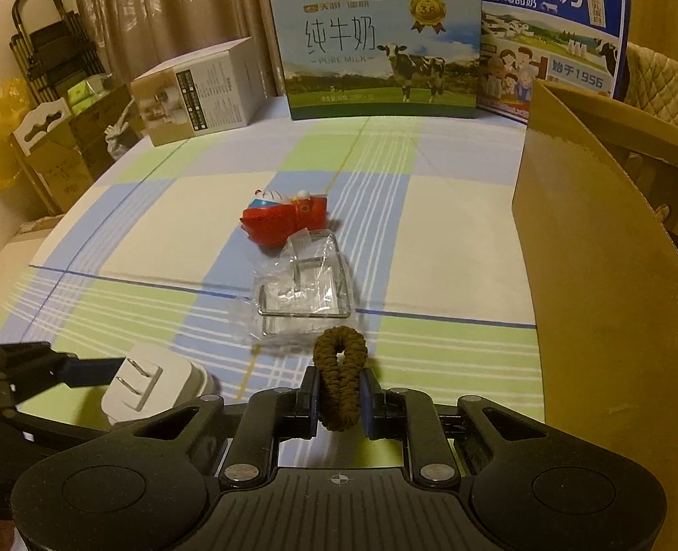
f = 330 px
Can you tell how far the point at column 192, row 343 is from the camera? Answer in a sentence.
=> By my estimate, the point at column 192, row 343 is 216 millimetres from the camera.
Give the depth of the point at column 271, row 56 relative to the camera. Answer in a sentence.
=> The point at column 271, row 56 lies at roughly 1138 millimetres from the camera.
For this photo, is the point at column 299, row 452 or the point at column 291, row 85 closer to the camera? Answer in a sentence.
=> Out of the point at column 299, row 452 and the point at column 291, row 85, closest to the camera is the point at column 299, row 452.
